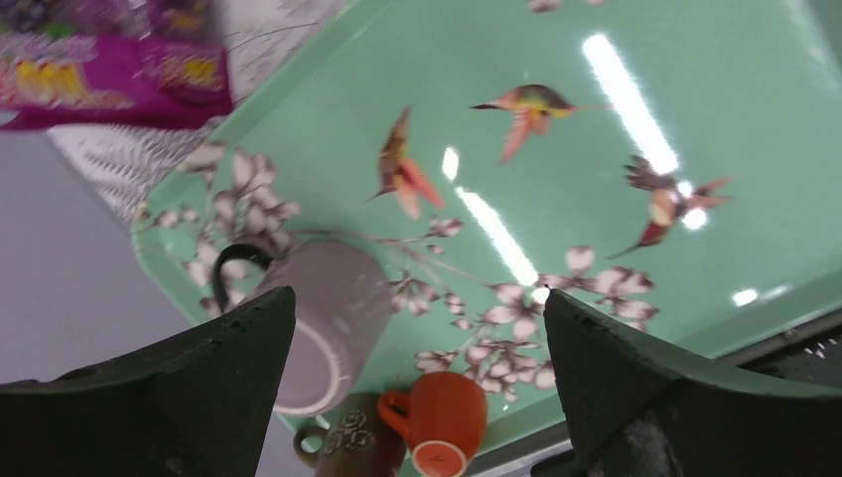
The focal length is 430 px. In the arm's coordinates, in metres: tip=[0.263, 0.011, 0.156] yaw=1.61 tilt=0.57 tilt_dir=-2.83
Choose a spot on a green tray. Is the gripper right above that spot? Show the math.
Green tray: at (714, 77)
Going straight down, the gripper lands at: (456, 203)
Offset right in the image ≈ 0.141 m
Offset up in the image ≈ 0.078 m
Image right, in the arm's axes = (cos(yaw), sin(yaw)) = (cos(1.61), sin(1.61)) = (-0.039, 0.999)
Image up, in the arm's axes = (-sin(yaw), cos(yaw)) = (-0.999, -0.039)
Move = offset right × image right + offset up × image up = 0.141 × (-0.039, 0.999) + 0.078 × (-0.999, -0.039) = (-0.083, 0.138) m
Goal = tip + move = (0.263, 0.011) + (-0.083, 0.138) = (0.180, 0.149) m
Distance to move = √((-0.083)² + 0.138²) = 0.161 m
Lined up (within 0.02 m)? 0.161 ≥ 0.02, so no
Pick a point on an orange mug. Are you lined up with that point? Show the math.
Orange mug: at (440, 426)
Going straight down, the gripper lands at: (456, 203)
Offset right in the image ≈ -0.004 m
Offset up in the image ≈ -0.149 m
Image right, in the arm's axes = (cos(yaw), sin(yaw)) = (cos(1.61), sin(1.61)) = (-0.039, 0.999)
Image up, in the arm's axes = (-sin(yaw), cos(yaw)) = (-0.999, -0.039)
Move = offset right × image right + offset up × image up = -0.004 × (-0.039, 0.999) + (-0.149) × (-0.999, -0.039) = (0.149, 0.002) m
Goal = tip + move = (0.263, 0.011) + (0.149, 0.002) = (0.412, 0.013) m
Distance to move = √(0.149² + 0.002²) = 0.149 m
Lined up (within 0.02 m)? 0.149 ≥ 0.02, so no
